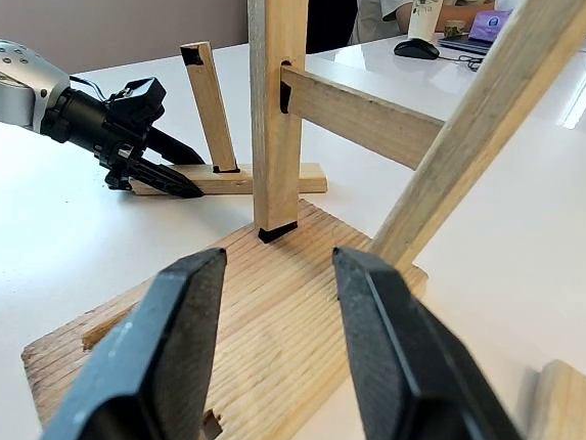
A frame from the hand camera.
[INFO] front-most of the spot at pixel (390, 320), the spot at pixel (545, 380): The spot at pixel (390, 320).
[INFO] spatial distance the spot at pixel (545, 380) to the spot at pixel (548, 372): 0.5 centimeters.
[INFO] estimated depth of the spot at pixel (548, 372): 17.2 centimeters.
